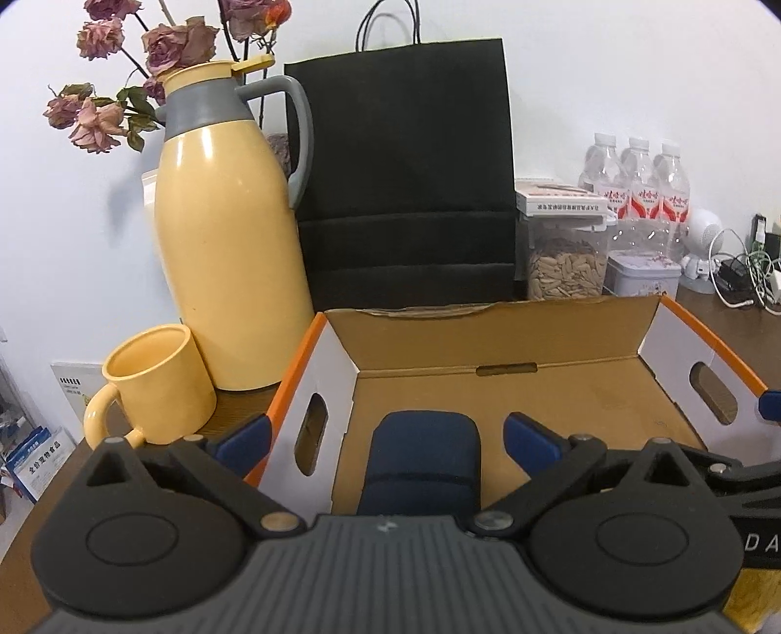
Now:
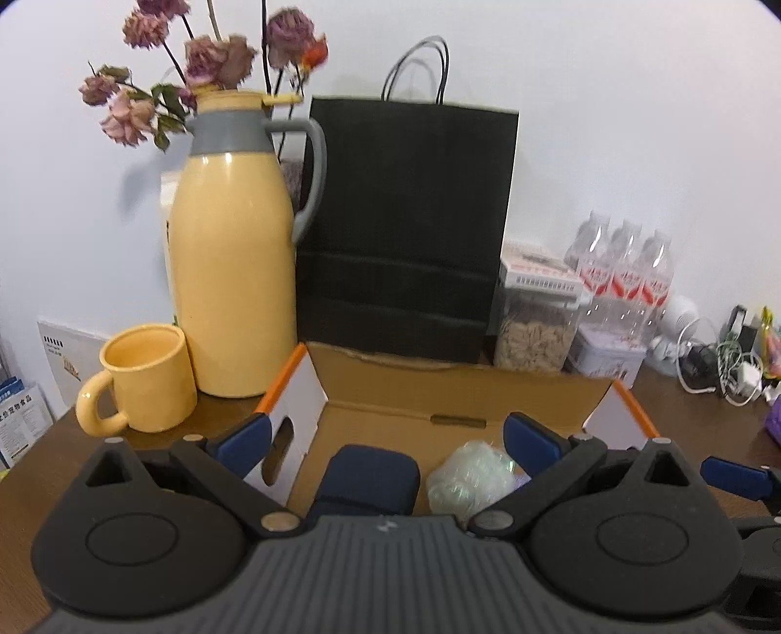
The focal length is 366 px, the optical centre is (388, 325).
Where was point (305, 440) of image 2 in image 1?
[342, 418]
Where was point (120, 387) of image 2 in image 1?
[129, 399]
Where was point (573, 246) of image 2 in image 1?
[585, 172]
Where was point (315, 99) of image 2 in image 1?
[288, 65]
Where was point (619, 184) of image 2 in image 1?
[616, 103]
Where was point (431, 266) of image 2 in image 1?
[444, 211]
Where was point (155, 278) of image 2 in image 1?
[158, 291]
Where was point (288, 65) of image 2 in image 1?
[253, 35]
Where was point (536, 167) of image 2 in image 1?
[529, 98]
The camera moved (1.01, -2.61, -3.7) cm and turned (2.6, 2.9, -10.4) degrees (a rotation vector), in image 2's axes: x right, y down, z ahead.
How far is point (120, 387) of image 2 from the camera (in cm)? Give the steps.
Same point in image 1: (129, 399)
Lens distortion: too large to triangulate
Depth by eye ≈ 26.7 cm
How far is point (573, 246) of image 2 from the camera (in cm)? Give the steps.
Same point in image 1: (585, 172)
Lens distortion: too large to triangulate
Depth by eye ≈ 50.2 cm
